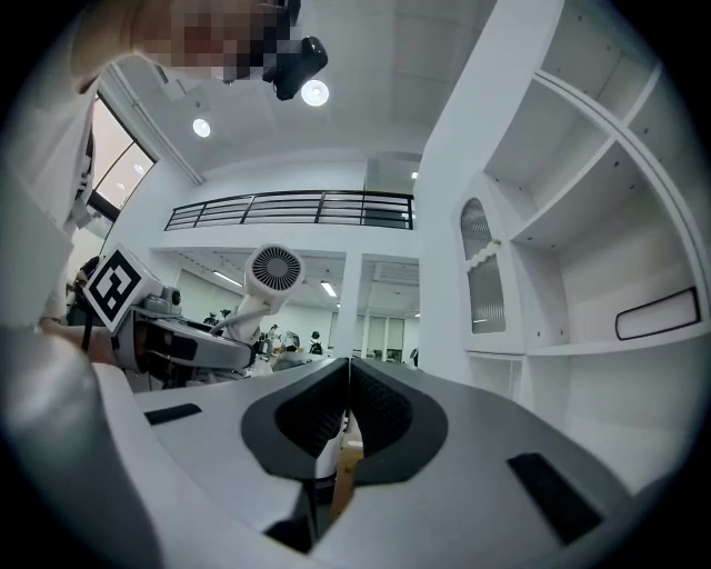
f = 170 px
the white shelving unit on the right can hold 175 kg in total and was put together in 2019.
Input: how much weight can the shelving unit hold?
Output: the shelving unit can hold 175 kg in total.
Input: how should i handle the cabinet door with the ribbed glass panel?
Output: open and close it gently by its frame so you don't knock or crack the panel.
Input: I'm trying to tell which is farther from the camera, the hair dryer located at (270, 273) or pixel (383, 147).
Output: pixel (383, 147)
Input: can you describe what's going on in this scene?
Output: it's a wide fisheye view of a bright, mostly white indoor space, with a dark-tipped gripper in the foreground. there are white shelves on the right, a balcony with a railing up above, and some equipment on the left with a black and white square marker. part of someone's arm shows at the top left, with the hand area pixelated.
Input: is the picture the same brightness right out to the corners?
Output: no, the corners go black
